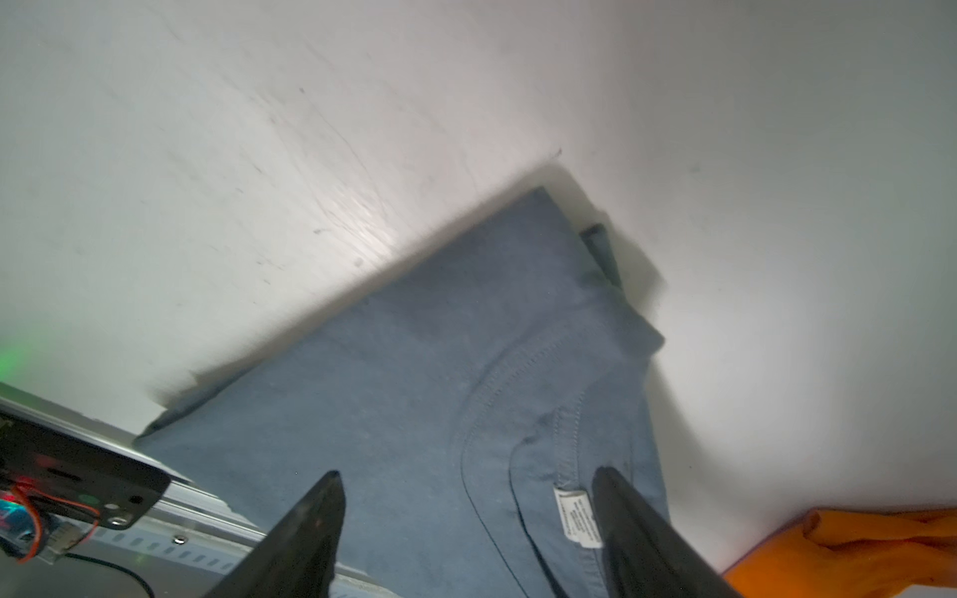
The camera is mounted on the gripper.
What planar nudge makes the fingers point straight at the white label? Reply in plain English.
Answer: The gripper is lined up with the white label once it moves 61 millimeters to the right and 110 millimeters down.
Measured only along the gripper's pointing direction, how far away from the fingertips is the white label? Reply in plain English.
Answer: Along the tool axis, the white label sits beyond the tool tip by 53 millimeters.
